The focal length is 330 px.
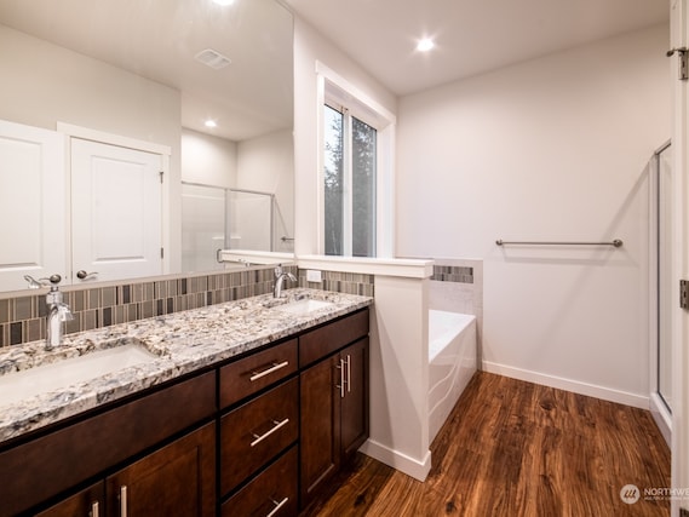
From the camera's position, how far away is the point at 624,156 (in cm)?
246

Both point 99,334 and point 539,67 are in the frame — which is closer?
point 99,334

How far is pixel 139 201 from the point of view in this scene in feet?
4.48

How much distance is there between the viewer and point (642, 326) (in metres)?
2.43

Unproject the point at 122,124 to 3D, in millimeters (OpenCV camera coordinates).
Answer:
(-917, -554, 1303)

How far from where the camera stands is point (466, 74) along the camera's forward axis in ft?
9.76

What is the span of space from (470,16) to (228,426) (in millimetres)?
2718

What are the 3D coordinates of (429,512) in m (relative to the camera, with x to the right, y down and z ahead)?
(0.38, 1.14, 1.49)

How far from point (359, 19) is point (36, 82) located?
6.18 feet

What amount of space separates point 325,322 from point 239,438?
0.57m

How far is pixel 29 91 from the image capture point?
1054 millimetres

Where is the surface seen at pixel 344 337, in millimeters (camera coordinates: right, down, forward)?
(-5, 386, 1602)

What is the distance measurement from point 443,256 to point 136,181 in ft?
8.59

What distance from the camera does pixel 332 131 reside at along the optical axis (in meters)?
2.73

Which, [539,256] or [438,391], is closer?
[438,391]

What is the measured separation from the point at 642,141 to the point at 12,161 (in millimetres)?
3499

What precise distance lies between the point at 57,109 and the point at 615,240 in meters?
3.33

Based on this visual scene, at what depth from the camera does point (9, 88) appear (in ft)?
3.32

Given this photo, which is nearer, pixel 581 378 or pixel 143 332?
pixel 143 332

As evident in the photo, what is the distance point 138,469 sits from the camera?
798 millimetres

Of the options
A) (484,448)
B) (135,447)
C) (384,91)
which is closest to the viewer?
(135,447)

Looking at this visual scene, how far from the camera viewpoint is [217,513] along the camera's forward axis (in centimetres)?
100

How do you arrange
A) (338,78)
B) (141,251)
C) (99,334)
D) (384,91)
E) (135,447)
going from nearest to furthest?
(135,447) < (99,334) < (141,251) < (338,78) < (384,91)
